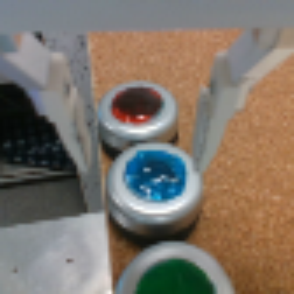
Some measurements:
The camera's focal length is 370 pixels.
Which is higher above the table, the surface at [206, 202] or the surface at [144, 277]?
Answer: surface at [144, 277]
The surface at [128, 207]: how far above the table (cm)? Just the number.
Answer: 3.6
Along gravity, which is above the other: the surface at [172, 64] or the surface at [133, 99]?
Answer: surface at [133, 99]
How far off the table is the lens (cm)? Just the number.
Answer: 24.1
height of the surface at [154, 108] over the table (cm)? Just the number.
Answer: 4.0
